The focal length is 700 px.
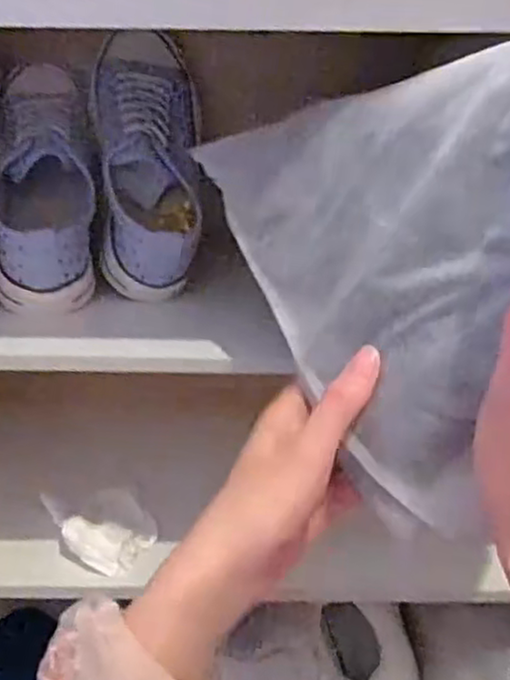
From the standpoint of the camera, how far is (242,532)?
1.085 feet

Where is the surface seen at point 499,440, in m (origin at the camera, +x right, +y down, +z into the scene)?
(0.102, 0.042, 0.305)

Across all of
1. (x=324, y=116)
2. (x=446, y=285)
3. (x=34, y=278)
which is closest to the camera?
(x=446, y=285)

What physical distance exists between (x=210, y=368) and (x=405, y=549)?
370 millimetres

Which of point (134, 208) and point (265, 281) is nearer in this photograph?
point (265, 281)

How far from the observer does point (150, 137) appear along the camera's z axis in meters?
0.56

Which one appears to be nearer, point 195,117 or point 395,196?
point 395,196

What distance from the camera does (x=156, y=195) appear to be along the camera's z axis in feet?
1.86

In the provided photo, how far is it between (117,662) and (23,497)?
1.241 feet

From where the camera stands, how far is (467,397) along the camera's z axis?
12.92 inches

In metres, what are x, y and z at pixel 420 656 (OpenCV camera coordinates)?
(0.166, 0.321, 0.741)

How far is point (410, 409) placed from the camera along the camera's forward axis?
343 mm

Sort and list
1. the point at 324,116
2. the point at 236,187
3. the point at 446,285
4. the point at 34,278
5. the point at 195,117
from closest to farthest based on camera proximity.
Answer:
1. the point at 446,285
2. the point at 324,116
3. the point at 236,187
4. the point at 34,278
5. the point at 195,117

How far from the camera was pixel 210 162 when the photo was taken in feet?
1.59

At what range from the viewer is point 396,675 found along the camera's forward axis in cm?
73.3

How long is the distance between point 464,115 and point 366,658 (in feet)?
1.90

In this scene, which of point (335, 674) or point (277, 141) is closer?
point (277, 141)

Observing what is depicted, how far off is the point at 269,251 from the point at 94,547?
12.56 inches

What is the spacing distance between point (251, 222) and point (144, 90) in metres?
0.23

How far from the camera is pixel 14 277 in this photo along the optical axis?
0.52m

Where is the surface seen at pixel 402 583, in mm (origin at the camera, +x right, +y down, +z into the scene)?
(148, 247, 738)

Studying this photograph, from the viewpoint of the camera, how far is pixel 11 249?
50.2 cm

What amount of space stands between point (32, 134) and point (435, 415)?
39.2cm
